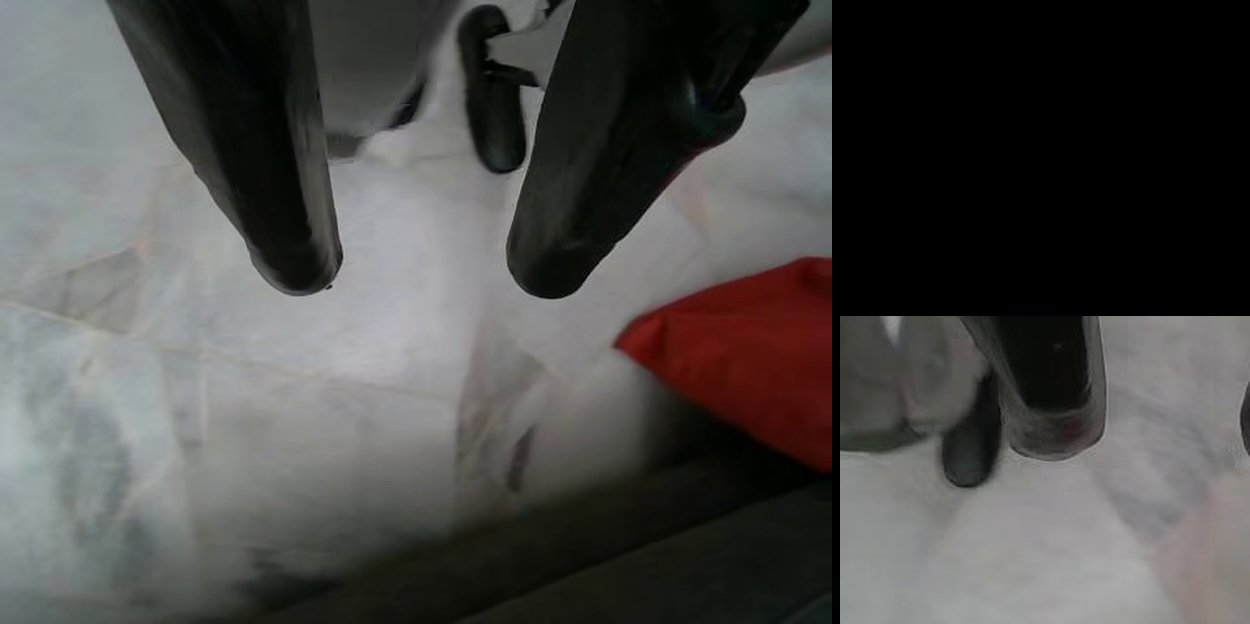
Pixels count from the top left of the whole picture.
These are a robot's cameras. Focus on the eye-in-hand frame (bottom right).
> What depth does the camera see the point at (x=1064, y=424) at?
8.1cm
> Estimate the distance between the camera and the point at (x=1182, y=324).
60.3cm
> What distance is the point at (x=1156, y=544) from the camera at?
59.0cm
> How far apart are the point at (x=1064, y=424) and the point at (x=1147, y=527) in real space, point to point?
52.8cm
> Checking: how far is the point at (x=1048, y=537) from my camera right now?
60.5cm
